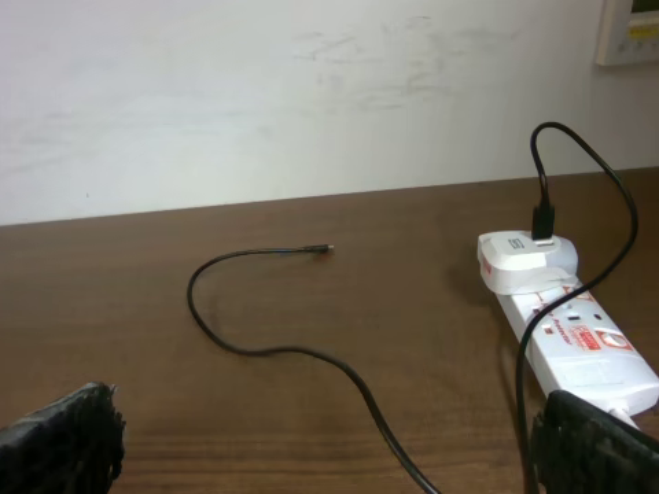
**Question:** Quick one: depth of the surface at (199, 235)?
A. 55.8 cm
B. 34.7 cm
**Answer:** A.

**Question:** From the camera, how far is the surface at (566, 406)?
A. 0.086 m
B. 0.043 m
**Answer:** A.

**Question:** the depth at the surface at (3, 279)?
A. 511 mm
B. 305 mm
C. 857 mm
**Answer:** A.

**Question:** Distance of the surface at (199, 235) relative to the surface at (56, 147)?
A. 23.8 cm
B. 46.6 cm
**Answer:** A.

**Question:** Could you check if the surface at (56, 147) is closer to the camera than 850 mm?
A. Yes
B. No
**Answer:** A.

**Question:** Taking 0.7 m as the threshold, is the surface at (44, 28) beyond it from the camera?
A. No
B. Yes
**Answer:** A.

